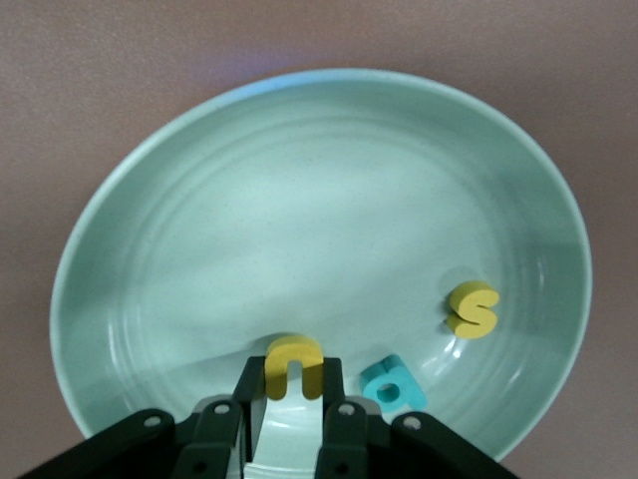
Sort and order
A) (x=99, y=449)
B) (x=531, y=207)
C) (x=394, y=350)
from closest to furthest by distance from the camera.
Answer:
(x=99, y=449) → (x=531, y=207) → (x=394, y=350)

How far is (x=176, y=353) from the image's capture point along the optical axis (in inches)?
6.18

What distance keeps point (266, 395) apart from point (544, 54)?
16.8cm

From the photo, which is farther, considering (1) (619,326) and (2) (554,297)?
(1) (619,326)

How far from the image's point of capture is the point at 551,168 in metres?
0.126

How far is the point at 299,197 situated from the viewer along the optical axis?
14.3 centimetres

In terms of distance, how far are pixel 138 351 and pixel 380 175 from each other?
11.6 centimetres

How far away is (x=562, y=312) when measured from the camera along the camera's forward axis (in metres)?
0.157

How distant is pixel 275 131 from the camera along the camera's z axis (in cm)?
12.9

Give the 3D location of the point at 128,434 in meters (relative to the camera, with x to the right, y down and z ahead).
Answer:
(-0.053, 0.053, 0.105)

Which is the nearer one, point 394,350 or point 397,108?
point 397,108

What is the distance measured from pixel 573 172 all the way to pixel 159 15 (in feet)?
0.545

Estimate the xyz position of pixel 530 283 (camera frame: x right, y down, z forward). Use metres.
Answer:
(0.088, 0.018, 0.161)

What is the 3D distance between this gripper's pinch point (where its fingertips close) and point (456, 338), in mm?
75

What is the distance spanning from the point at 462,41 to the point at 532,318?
0.117 meters

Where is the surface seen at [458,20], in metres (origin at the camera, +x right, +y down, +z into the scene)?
(0.048, -0.077, 0.133)

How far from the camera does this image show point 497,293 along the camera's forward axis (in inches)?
6.58

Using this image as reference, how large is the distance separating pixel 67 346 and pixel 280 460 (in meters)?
0.110

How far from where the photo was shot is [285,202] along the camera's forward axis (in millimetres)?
143

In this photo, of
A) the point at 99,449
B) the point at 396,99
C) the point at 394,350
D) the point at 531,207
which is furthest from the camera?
the point at 394,350

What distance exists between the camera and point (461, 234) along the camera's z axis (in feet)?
0.516

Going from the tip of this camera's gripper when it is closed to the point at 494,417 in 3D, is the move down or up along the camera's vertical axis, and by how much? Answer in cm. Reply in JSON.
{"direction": "down", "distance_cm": 2.3}

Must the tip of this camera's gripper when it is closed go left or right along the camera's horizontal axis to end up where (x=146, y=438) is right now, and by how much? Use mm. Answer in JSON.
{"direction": "left", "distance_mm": 36}

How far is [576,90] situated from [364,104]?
0.291 feet

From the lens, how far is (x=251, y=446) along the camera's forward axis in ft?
0.425

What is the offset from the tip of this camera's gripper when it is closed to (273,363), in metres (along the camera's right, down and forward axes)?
(-0.008, -0.013, -0.016)

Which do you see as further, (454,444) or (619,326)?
(619,326)
